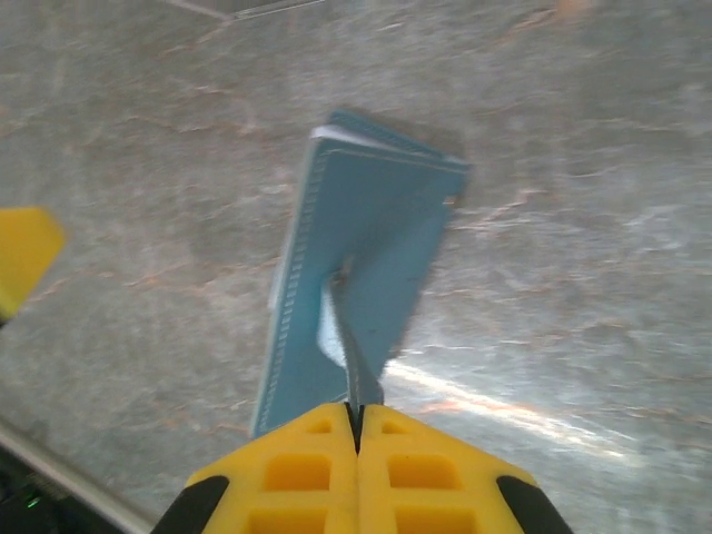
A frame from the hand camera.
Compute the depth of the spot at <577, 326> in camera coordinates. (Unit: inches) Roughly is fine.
About 7 in from the camera.

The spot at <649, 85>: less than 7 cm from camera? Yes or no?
No.

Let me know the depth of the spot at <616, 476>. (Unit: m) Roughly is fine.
Roughly 0.18 m.

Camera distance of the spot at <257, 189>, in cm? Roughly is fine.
About 23 cm.

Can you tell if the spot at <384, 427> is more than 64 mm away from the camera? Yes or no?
Yes.

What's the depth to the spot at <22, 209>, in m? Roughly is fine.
Looks like 0.14 m.

